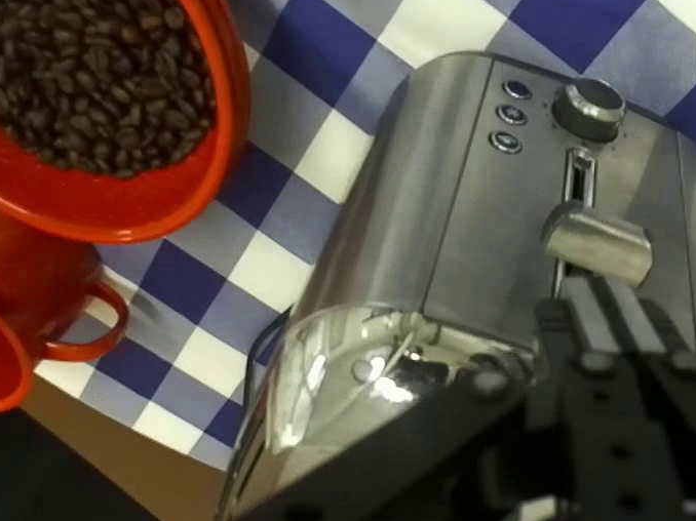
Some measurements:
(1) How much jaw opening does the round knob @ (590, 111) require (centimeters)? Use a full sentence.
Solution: The round knob @ (590, 111) measures 2.6 centimeters across.
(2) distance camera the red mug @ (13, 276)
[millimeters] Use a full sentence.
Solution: The camera is separated from the red mug @ (13, 276) by 379 millimeters.
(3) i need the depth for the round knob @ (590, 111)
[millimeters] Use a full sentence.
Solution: Looking through the camera, the round knob @ (590, 111) is about 282 millimeters away.
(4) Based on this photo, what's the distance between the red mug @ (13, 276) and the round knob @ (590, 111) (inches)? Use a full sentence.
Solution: The Euclidean distance from the red mug @ (13, 276) to the round knob @ (590, 111) measures 11.7 inches.
